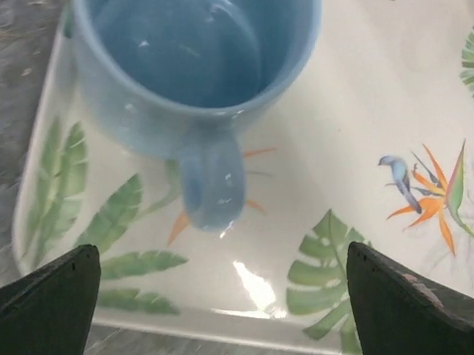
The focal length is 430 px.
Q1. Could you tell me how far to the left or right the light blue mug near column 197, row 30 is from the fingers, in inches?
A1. 0.5 in to the left

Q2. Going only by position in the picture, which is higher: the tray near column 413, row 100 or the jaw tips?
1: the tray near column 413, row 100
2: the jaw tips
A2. 1

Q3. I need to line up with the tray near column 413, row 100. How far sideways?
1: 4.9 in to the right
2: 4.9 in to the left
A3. 1

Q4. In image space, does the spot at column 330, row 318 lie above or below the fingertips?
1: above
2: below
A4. 2

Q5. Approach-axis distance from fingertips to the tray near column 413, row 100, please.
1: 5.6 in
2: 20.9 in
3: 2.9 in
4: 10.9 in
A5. 1

